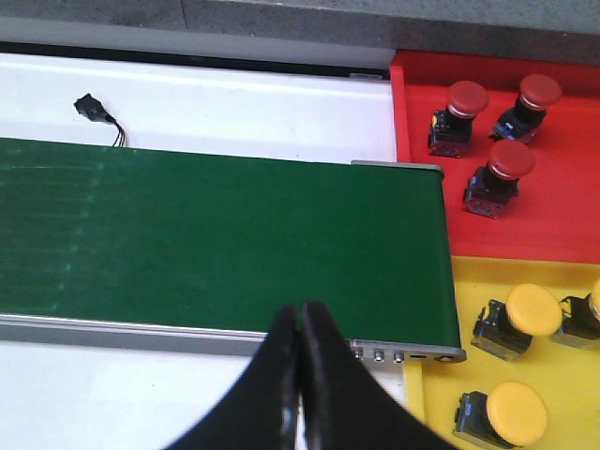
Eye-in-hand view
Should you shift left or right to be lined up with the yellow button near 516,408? Right
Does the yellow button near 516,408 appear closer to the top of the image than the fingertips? No
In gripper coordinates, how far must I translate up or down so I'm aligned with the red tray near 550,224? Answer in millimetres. 93 millimetres down
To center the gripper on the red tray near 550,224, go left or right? Right
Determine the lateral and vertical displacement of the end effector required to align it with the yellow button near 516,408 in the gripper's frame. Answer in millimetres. 132 millimetres to the right, 141 millimetres down
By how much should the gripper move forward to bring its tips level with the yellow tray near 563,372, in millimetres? Approximately 201 millimetres
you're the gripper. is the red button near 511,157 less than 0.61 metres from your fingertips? Yes
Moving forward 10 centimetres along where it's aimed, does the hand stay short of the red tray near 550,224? Yes
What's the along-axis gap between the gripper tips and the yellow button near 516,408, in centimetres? Approximately 12.5 centimetres
